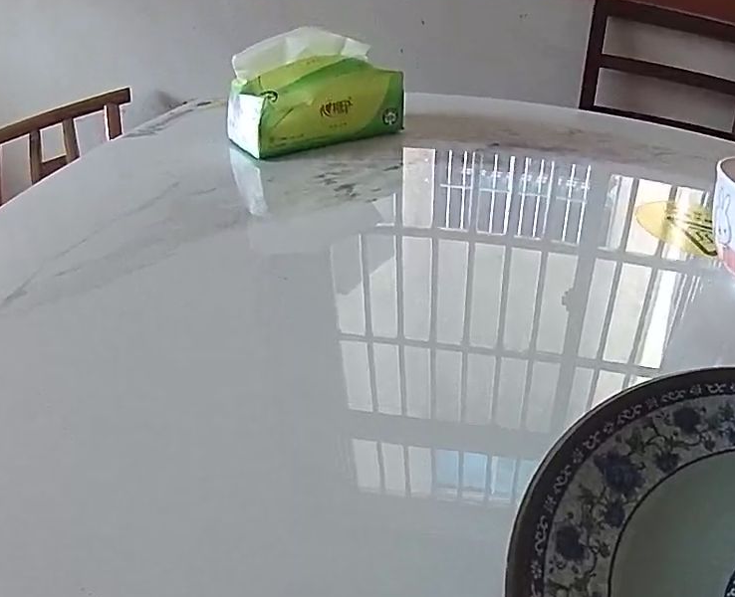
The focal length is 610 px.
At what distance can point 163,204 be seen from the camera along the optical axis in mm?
429

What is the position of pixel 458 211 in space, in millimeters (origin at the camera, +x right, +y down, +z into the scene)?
(53, -54, 371)

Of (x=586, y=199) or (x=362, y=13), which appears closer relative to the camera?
(x=586, y=199)

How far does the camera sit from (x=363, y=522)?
172mm

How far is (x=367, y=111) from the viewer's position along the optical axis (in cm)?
51.1

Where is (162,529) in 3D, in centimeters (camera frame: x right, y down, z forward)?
(-6.7, 6.7, 17.6)

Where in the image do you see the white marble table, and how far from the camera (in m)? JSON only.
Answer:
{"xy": [185, 400], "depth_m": 0.231}

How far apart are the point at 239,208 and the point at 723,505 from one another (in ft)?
1.107

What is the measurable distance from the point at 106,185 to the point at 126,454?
0.363 meters

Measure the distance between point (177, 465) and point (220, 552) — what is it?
0.143 feet

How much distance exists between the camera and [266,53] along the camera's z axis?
0.500m

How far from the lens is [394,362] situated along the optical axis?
0.786ft

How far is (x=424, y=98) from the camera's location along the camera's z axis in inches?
26.50

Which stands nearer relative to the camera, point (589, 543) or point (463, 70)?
point (589, 543)

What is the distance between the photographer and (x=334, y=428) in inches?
8.24

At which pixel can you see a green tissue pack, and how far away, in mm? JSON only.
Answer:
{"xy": [315, 106], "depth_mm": 485}

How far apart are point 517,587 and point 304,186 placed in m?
0.347

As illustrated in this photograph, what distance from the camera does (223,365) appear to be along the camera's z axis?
0.248 metres

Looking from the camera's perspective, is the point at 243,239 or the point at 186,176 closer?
the point at 243,239
